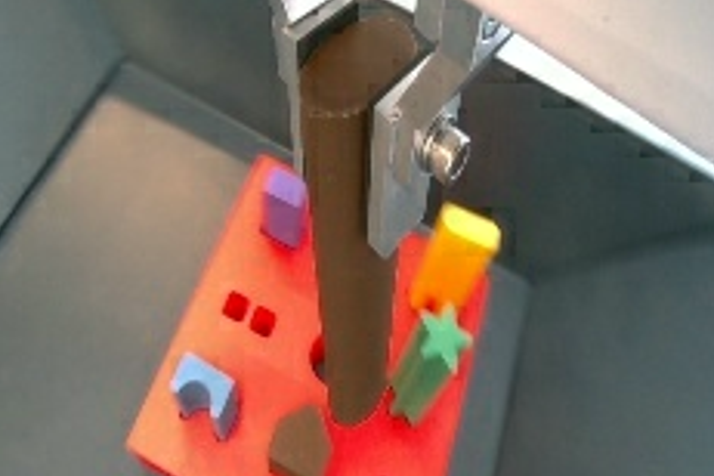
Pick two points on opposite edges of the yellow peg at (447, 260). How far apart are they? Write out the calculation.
Real span ≈ 4.0 cm
Endpoints: (427, 253), (479, 273)
Apparent span = √((479 − 427)² + (273 − 253)²) = 56 px
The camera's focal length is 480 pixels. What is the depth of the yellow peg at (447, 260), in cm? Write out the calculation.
Distance from the camera = focal length × real span ÷ apparent span = 480 × 4.0 ÷ 56 = 34.3 cm
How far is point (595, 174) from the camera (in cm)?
41.1
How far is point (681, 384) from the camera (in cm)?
35.7
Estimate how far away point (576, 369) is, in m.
0.42
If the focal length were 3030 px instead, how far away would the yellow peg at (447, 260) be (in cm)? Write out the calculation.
Distance from the camera = focal length × real span ÷ apparent span = 3030 × 4.0 ÷ 56 = 216.4 cm
